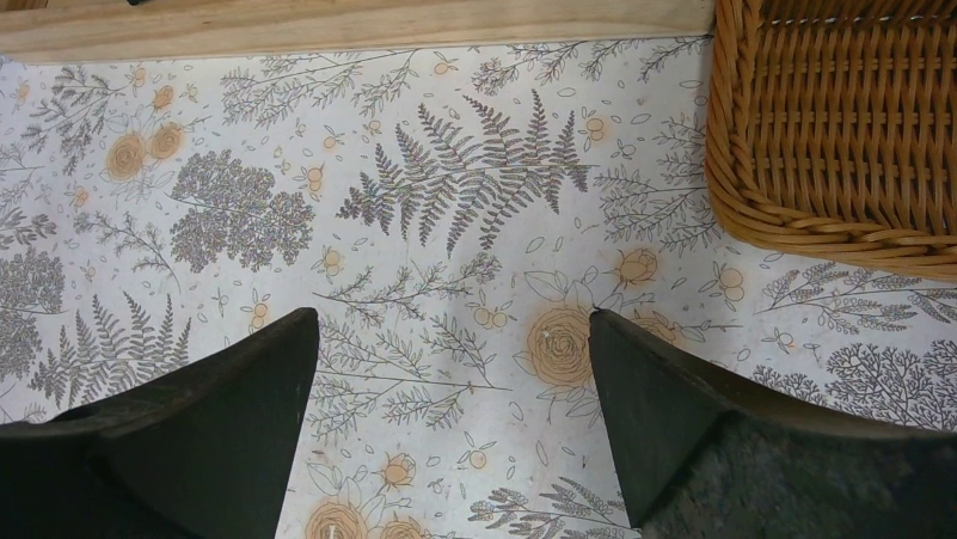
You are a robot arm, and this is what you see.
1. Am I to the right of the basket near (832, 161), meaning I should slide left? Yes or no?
no
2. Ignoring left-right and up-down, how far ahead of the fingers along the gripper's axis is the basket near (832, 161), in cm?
10.9 cm
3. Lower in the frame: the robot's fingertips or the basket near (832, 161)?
the robot's fingertips
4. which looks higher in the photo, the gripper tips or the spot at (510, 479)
the gripper tips
